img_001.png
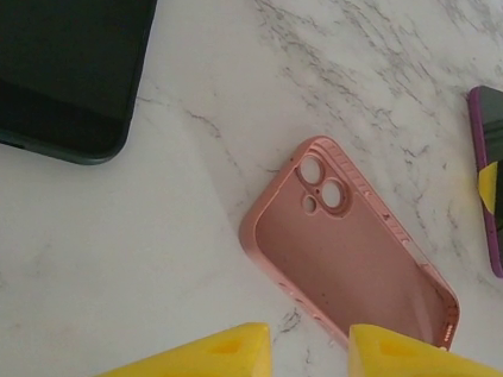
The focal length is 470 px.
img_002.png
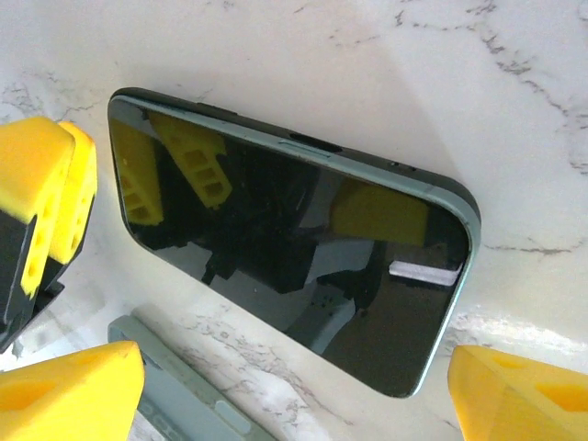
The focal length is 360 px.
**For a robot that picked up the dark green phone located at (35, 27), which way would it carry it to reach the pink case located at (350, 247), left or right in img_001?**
right

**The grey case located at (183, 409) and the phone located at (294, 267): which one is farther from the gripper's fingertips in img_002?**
the grey case

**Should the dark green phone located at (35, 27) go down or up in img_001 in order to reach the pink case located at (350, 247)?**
down

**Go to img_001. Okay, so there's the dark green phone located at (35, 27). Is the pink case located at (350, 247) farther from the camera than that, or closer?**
farther

